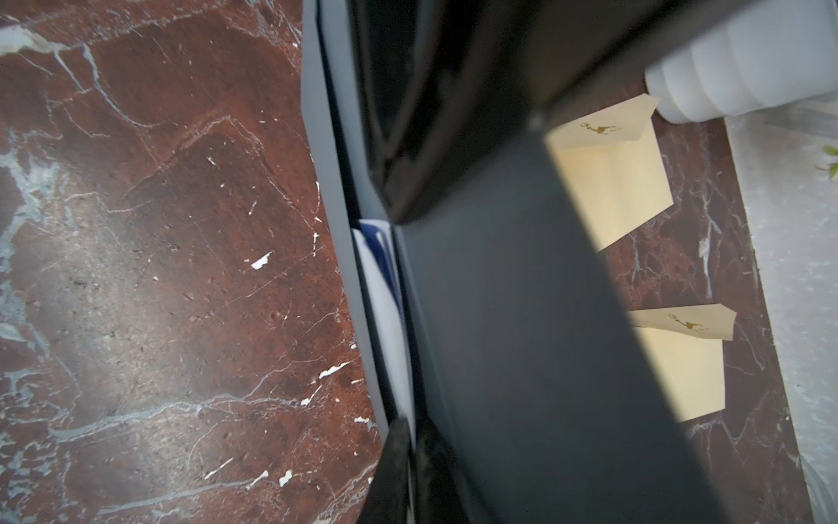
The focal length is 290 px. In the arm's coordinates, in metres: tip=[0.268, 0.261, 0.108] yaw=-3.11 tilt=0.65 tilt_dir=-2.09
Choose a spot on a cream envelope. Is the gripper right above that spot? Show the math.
Cream envelope: at (603, 148)
Where the gripper would land: (354, 362)
Error right in the picture ~ 0.226 m
Error up in the picture ~ 0.166 m
Picture right, in the arm's axes = (cos(yaw), sin(yaw)) = (cos(-3.11), sin(-3.11)) = (-1.000, -0.032)
Picture up, in the arm's axes = (-sin(yaw), cos(yaw)) = (0.032, -1.000)
Move = error right * picture right + error up * picture up = 0.226 * (-1.000, -0.032) + 0.166 * (0.032, -1.000) = (-0.221, -0.173) m
New position = tip + move = (0.268, 0.261) + (-0.221, -0.173) = (0.047, 0.088) m
Distance to move = sqrt((-0.221)**2 + (-0.173)**2) = 0.281 m
Lined up (within 0.02 m)? 0.281 >= 0.02, so no
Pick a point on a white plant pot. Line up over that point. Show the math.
White plant pot: at (720, 75)
Where the gripper would land: (354, 362)
Error right in the picture ~ 0.290 m
Error up in the picture ~ 0.211 m
Picture right, in the arm's axes = (cos(yaw), sin(yaw)) = (cos(-3.11), sin(-3.11)) = (-1.000, -0.032)
Picture up, in the arm's axes = (-sin(yaw), cos(yaw)) = (0.032, -1.000)
Move = error right * picture right + error up * picture up = 0.290 * (-1.000, -0.032) + 0.211 * (0.032, -1.000) = (-0.283, -0.220) m
New position = tip + move = (0.268, 0.261) + (-0.283, -0.220) = (-0.015, 0.041) m
Distance to move = sqrt((-0.283)**2 + (-0.220)**2) = 0.358 m
Lined up to begin with (within 0.02 m)? 0.358 >= 0.02, so no
